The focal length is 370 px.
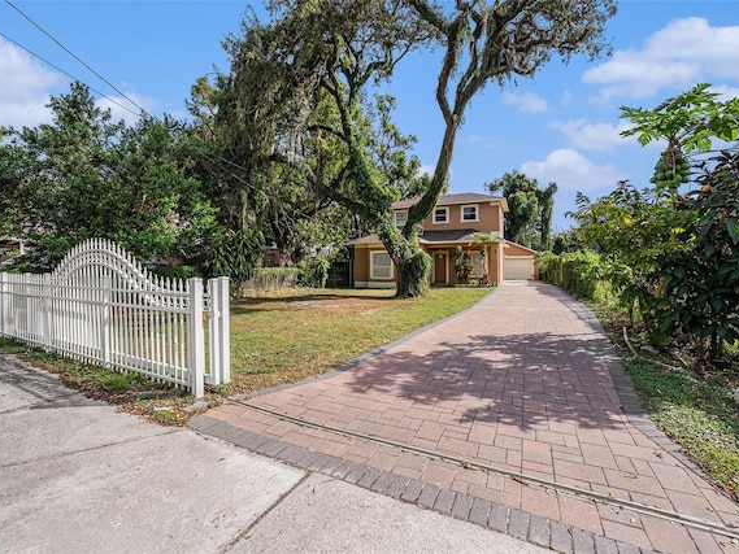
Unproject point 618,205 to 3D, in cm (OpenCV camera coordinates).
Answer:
(433, -124, 622)

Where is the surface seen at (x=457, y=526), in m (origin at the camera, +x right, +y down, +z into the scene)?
(0.51, 1.44, 2.11)

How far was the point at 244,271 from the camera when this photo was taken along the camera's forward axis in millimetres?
14819

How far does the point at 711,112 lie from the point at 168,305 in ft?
23.2

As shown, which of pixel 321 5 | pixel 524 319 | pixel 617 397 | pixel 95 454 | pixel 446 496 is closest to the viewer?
pixel 446 496

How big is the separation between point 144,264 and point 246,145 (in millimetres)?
5979

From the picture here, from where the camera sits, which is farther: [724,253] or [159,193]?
[159,193]

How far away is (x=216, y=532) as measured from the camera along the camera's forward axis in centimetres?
210

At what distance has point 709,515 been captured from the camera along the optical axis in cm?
213

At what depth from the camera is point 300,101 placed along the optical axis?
42.9ft

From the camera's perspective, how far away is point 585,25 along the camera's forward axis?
1238 cm

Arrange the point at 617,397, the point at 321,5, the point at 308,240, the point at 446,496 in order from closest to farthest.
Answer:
the point at 446,496
the point at 617,397
the point at 321,5
the point at 308,240

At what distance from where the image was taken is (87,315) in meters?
5.21

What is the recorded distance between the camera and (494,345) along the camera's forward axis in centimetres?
656

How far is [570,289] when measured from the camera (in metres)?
17.2

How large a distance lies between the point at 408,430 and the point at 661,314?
4.35 meters

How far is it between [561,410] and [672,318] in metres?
2.58

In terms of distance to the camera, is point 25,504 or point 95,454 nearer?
point 25,504

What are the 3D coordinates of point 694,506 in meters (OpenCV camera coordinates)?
(2.02, 1.43, 2.22)

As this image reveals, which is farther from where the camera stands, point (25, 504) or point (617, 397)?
point (617, 397)

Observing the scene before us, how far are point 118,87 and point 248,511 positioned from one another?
1278 centimetres

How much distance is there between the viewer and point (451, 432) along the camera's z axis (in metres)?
3.25

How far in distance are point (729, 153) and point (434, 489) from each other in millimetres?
5741
